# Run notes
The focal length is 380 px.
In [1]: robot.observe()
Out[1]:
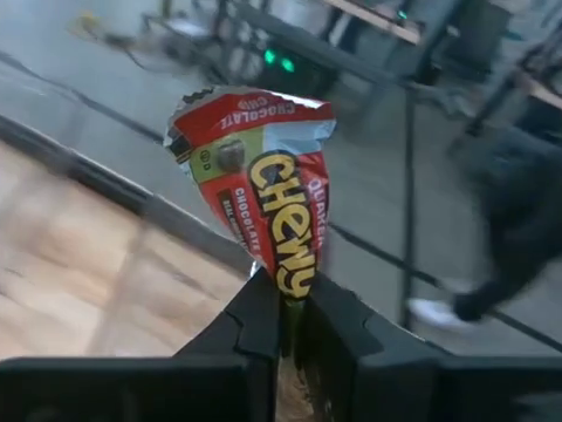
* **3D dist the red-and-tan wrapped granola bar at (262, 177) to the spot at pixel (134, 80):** 8.6 feet
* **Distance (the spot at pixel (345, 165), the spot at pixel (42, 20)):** 7.7 feet
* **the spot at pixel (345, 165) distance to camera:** 8.3 feet
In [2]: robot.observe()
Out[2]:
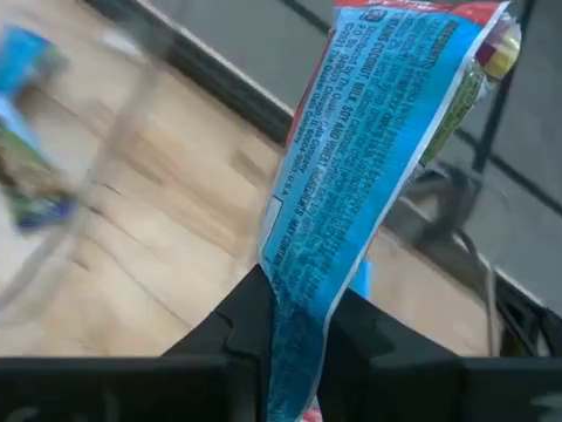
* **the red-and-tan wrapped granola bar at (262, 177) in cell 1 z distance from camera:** 0.3 feet
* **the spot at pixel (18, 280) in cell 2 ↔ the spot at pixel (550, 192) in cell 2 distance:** 7.2 feet
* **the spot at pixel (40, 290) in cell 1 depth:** 1.0 feet
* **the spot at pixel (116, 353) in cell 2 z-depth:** 0.8 feet
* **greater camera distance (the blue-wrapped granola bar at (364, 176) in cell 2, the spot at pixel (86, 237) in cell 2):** the spot at pixel (86, 237) in cell 2
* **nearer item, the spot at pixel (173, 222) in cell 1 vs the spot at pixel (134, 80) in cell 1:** the spot at pixel (173, 222) in cell 1
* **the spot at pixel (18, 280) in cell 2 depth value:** 0.8 feet
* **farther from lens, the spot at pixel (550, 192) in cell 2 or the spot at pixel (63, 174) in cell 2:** the spot at pixel (550, 192) in cell 2
